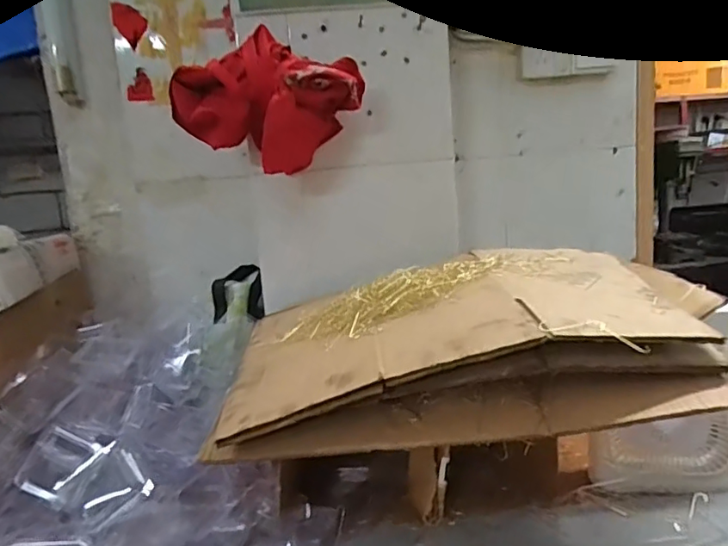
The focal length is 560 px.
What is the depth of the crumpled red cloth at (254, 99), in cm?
81.6
